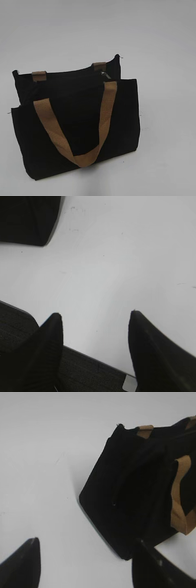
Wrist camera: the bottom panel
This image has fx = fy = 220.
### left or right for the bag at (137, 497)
Right

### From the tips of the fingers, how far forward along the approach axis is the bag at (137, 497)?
18.8 centimeters

